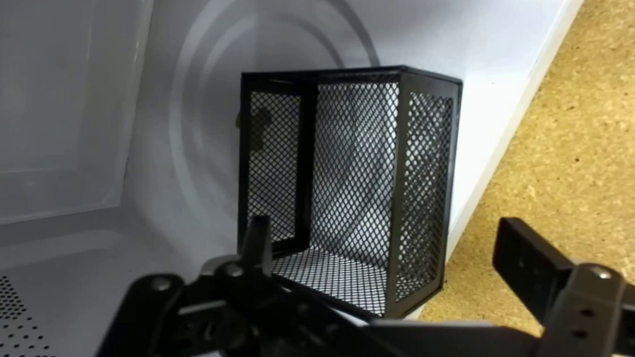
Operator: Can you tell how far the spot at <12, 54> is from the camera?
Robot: ~0.34 m
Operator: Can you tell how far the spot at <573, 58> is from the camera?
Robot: ~0.23 m
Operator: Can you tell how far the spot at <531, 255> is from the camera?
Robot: ~0.14 m
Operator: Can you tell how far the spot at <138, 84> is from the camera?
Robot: ~0.41 m
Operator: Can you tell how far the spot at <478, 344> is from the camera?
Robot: ~0.09 m
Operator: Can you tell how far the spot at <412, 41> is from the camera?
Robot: ~0.22 m
